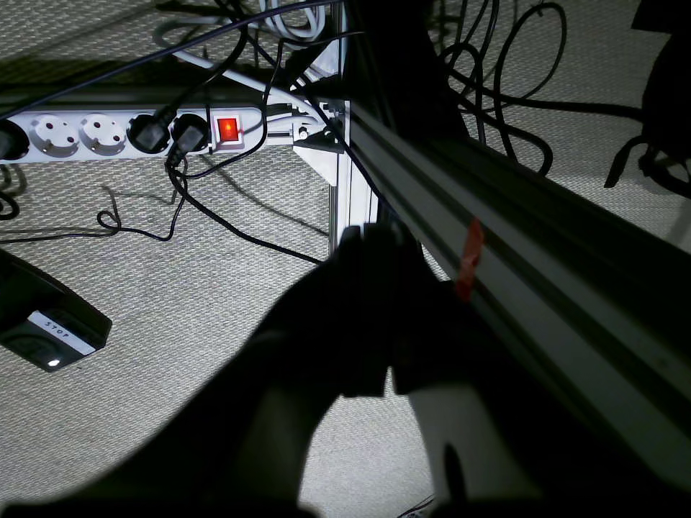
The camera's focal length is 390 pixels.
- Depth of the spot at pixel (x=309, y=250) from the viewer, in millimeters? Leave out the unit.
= 726
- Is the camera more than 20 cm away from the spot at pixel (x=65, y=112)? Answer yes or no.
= Yes
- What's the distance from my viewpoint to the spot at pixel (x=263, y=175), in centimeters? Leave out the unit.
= 63.6
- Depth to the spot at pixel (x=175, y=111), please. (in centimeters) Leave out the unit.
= 49.7
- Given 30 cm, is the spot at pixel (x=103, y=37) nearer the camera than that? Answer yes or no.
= No
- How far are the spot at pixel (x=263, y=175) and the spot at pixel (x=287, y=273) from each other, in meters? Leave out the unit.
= 0.191
